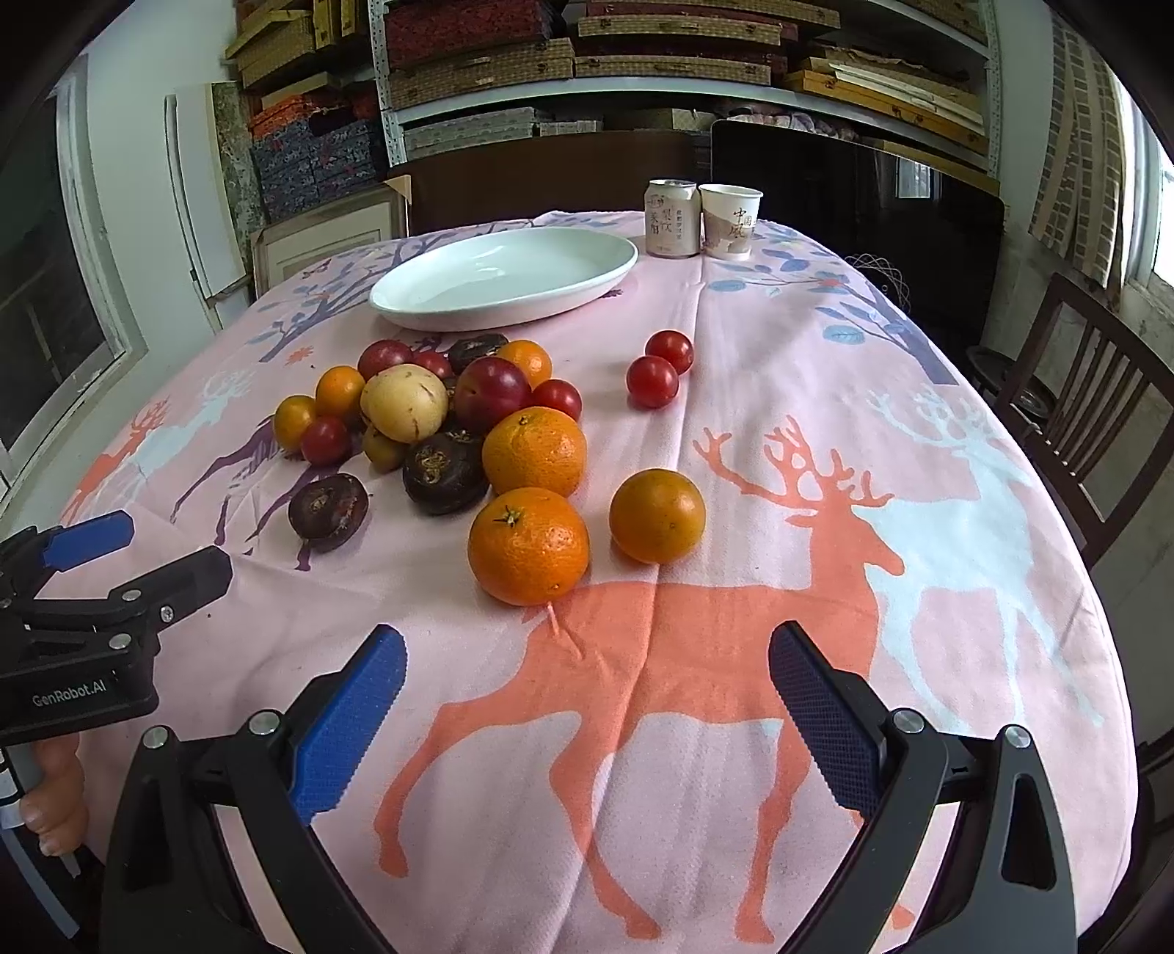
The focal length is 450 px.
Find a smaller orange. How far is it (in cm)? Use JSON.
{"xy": [656, 527], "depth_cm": 16.4}
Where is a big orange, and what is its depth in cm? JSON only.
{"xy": [528, 547], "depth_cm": 15.1}
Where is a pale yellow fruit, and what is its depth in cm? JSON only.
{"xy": [403, 404], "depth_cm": 20.3}
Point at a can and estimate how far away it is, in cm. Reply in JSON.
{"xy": [671, 219], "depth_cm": 42.3}
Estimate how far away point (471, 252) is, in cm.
45.7
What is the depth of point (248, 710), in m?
0.135
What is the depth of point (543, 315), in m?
0.323
